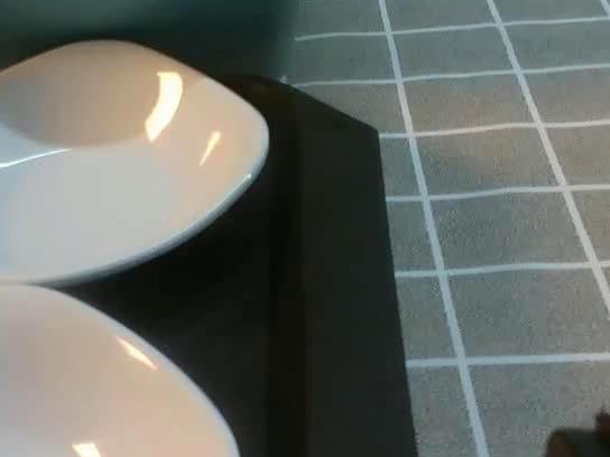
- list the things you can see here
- Two white dishes, a black tray, a grey surface with white grid lines, a blurry dark teal shape at the top left and a dark object at the bottom right corner.
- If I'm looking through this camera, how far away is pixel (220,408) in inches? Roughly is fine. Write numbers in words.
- Eleven inches.
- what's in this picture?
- Two glossy white dishes sit on a black tray, next to a grey surface with a white grid pattern.
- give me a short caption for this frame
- White dishes on a black tray beside a grey checked surface.
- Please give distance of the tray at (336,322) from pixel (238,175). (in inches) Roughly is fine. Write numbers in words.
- Three inches.
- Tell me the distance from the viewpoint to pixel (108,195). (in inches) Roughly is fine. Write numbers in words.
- Fourteen inches.
